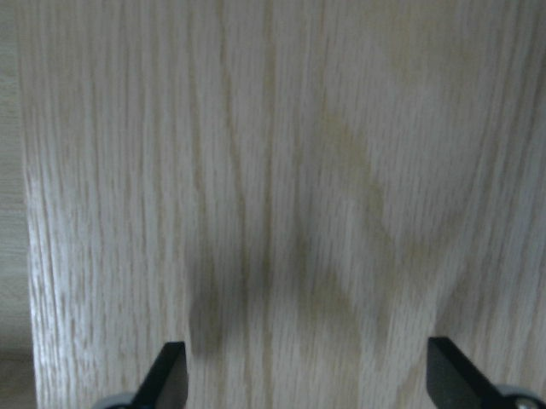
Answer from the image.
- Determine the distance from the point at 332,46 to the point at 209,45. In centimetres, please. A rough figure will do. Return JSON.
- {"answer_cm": 5}
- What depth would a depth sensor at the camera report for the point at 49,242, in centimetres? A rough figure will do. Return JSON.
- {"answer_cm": 16}
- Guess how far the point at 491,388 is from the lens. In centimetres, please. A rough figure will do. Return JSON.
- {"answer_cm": 11}
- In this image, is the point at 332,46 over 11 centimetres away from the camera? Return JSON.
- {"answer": true}
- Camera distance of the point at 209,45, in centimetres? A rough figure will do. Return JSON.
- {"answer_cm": 15}
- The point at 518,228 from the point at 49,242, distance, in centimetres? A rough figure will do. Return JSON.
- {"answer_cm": 19}
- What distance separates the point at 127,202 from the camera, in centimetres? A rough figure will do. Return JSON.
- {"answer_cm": 16}
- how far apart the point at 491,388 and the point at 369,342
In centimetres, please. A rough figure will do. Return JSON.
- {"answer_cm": 7}
